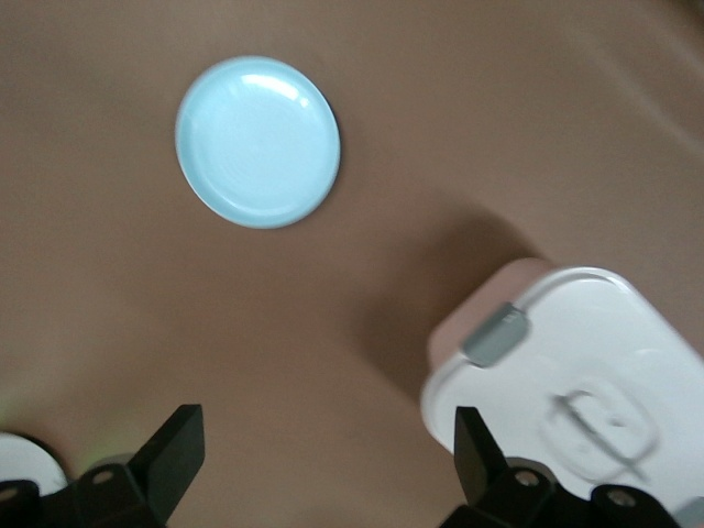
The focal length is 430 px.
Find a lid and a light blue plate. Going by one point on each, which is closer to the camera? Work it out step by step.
Lid: at (583, 384), depth ≈ 41.3 cm
Light blue plate: at (257, 136), depth ≈ 49.4 cm
Depths: 41.3 < 49.4
Closer: lid
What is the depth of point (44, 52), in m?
0.476
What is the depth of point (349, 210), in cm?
52.3
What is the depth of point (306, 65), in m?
0.478
